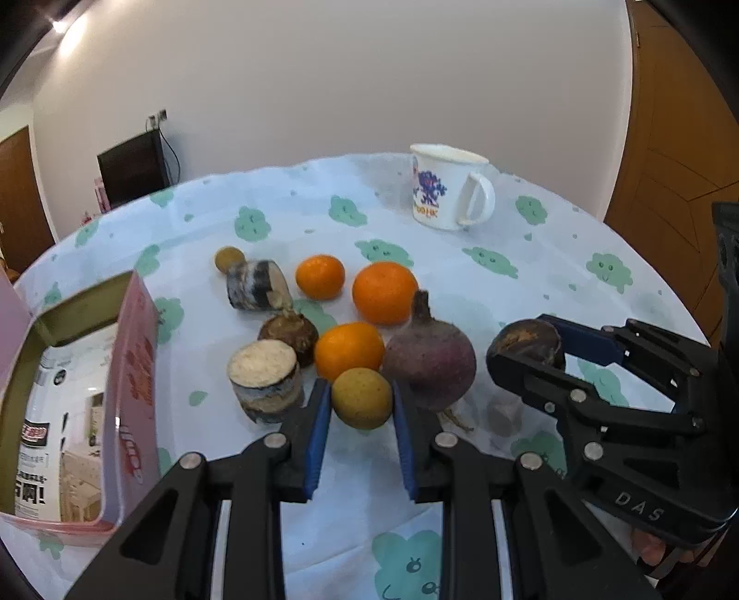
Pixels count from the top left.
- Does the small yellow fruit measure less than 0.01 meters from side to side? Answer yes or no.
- No
